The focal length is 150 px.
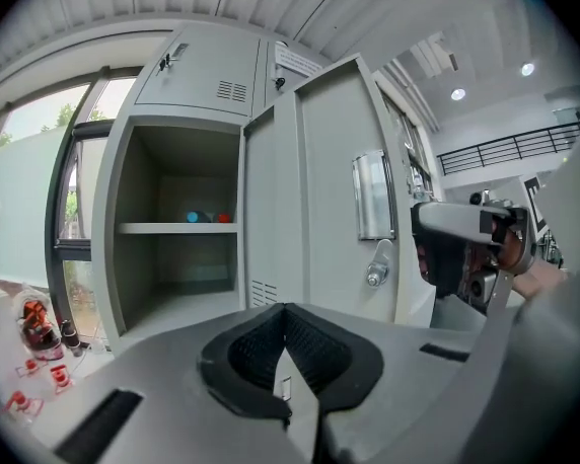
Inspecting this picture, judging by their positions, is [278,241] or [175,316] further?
[175,316]

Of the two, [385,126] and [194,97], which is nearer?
[385,126]

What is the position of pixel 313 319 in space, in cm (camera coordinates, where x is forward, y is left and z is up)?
(7.8, -1.4, -4.9)

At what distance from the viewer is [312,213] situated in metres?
0.188

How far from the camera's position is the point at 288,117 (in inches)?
7.80

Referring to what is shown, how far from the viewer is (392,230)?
0.412 feet

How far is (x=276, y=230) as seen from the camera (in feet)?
0.693

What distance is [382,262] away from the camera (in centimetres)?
13.1

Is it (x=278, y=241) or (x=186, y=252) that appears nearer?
(x=278, y=241)

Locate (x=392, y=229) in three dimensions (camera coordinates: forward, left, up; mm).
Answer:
(126, -94, 2)

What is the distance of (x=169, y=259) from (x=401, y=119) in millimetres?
5626

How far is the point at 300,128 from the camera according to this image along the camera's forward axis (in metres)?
0.192

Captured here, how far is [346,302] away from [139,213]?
0.499 m

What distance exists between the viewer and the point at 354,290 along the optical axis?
0.495 feet

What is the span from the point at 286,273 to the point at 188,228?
0.219m

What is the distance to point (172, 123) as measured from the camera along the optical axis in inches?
8.64

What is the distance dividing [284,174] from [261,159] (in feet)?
0.275

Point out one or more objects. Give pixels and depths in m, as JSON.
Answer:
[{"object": "door", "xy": [331, 195], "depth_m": 0.172}]
